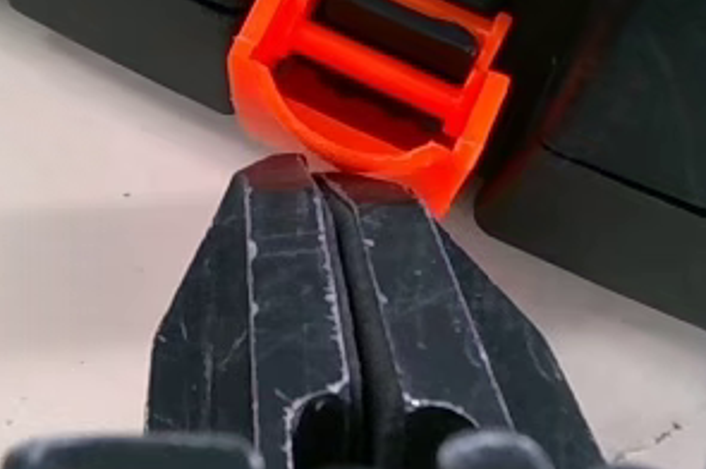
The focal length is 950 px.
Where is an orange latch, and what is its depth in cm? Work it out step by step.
Location: (364, 63)
Endpoints: (245, 17), (494, 123)
Apparent size = sqrt((494 - 245)^2 + (123 - 17)^2) = 271 px
True size: about 2.8 cm
Distance from the camera = focal length * true size / apparent size = 950 * 2.8 / 271 = 9.8 cm
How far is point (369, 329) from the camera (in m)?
0.067
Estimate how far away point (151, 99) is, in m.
0.144
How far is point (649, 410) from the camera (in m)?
0.122
